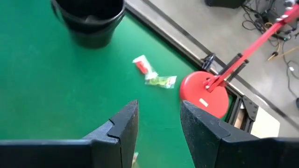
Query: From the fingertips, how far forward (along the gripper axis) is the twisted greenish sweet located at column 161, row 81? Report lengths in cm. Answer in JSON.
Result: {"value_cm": 28.9}
